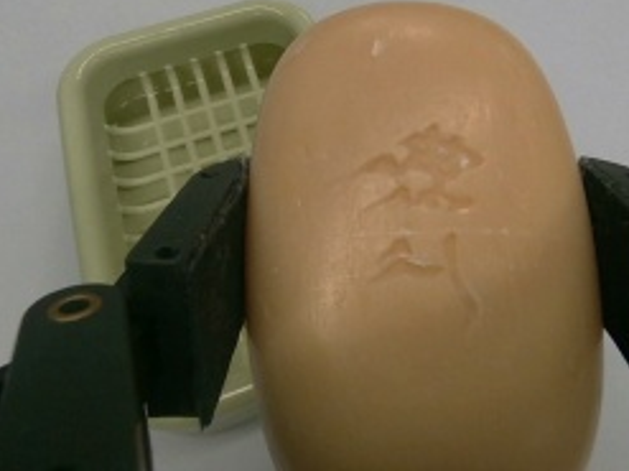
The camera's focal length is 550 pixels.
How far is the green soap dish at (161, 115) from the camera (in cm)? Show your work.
Real size: about 8.6 cm
Edges: (72, 191), (270, 0)
Apparent size = sqrt((270 - 72)^2 + (191 - 0)^2) = 275 px
Distance from the camera = focal length * real size / apparent size = 550 * 8.6 / 275 = 17.2 cm
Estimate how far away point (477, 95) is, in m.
0.085
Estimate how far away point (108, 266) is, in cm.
15.2
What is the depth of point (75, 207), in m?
0.157
